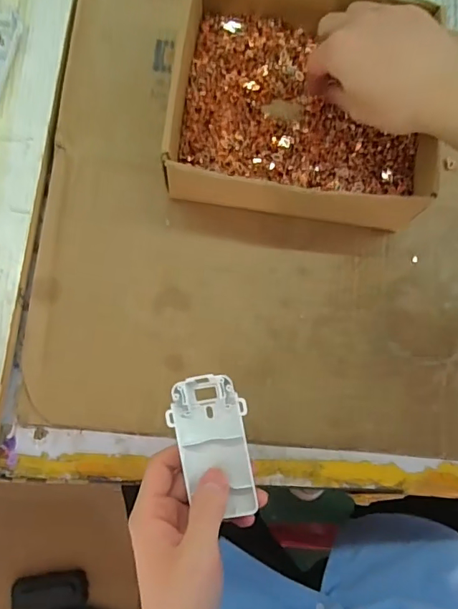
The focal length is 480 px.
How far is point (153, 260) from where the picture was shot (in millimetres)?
414

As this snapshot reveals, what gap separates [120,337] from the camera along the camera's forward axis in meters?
0.401

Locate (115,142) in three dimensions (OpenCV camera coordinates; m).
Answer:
(-0.100, -0.143, 0.430)

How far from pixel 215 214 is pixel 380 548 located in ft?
1.294

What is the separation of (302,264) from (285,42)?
0.653 ft

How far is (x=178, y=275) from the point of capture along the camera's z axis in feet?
1.356

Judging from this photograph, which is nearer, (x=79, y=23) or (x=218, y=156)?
(x=218, y=156)

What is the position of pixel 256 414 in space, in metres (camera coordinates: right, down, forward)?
(0.023, 0.092, 0.391)

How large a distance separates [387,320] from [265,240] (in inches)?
5.00

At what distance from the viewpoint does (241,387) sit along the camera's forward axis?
1.295 ft

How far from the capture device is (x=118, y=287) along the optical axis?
409 mm

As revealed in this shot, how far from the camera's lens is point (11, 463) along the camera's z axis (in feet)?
1.235

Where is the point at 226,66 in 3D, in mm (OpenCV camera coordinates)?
(-2, -205, 426)

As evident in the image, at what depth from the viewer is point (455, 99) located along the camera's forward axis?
11.83 inches

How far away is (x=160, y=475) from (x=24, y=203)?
250mm

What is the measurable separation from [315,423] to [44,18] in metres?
0.430

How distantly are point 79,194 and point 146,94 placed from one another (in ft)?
0.361

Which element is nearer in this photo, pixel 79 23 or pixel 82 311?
pixel 82 311

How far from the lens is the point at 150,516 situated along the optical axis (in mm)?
304

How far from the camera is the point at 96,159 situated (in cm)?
42.6

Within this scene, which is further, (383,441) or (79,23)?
(79,23)
